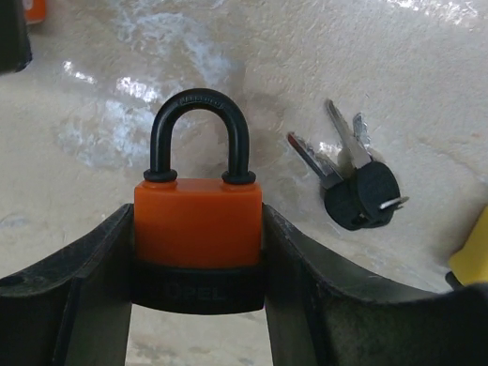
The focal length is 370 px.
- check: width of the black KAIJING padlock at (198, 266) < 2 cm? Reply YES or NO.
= NO
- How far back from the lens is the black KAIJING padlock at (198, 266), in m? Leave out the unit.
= 0.117
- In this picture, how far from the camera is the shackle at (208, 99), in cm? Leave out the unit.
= 11.5
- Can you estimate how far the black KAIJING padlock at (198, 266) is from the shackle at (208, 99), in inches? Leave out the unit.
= 2.1
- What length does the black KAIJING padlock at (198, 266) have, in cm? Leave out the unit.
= 7.1
